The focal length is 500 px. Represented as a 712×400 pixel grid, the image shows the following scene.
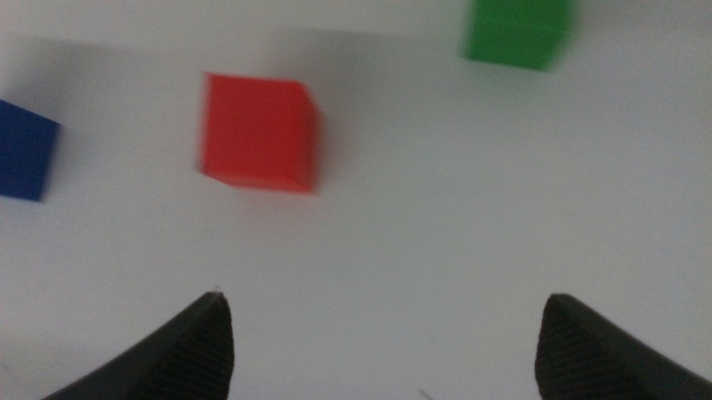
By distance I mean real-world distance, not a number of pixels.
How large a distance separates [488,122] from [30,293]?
0.960 ft

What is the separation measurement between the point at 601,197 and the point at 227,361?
0.807ft

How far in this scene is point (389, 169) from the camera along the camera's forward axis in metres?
0.30

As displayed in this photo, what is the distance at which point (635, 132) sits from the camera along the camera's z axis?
0.29 m

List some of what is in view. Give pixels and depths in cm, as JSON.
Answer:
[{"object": "red cube", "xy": [258, 131], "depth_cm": 24.2}]

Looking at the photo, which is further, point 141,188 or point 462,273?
point 141,188

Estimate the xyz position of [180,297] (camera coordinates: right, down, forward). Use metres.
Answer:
(-0.098, 0.056, 0.296)

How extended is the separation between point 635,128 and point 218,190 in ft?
0.81

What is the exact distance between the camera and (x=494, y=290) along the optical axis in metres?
0.28

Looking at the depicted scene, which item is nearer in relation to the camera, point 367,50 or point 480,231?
point 480,231

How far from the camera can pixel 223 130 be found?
0.797 ft

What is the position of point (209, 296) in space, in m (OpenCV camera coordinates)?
(-0.031, 0.021, 0.113)

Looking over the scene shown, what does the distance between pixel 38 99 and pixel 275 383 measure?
23.3 cm

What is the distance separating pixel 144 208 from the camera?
306 millimetres

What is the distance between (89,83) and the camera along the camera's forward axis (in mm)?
321

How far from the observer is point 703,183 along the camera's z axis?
285 millimetres

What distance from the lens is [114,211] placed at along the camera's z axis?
0.31 meters
